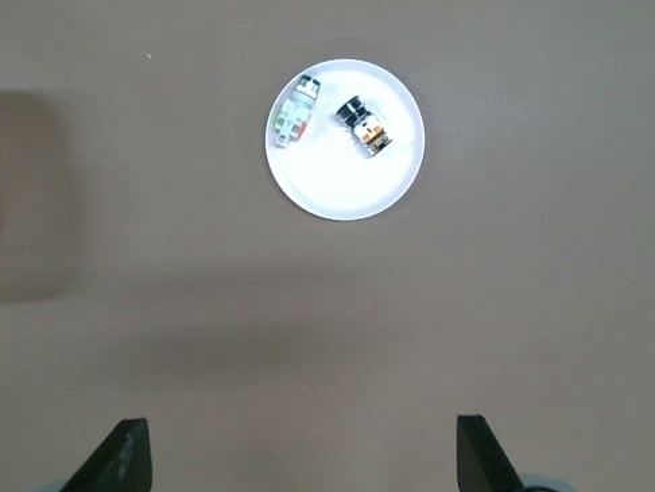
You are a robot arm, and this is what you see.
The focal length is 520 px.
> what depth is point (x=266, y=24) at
I'd estimate 24.1 inches.
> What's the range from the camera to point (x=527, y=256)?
Approximately 24.9 inches.
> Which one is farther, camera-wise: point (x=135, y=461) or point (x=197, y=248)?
I'd go with point (x=197, y=248).
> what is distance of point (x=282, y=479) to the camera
It's about 26.6 inches away.
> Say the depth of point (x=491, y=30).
That's 23.7 inches.
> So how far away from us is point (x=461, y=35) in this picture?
23.8 inches or so.
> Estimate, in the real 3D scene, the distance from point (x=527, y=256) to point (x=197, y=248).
Straight line: 15.9 inches.
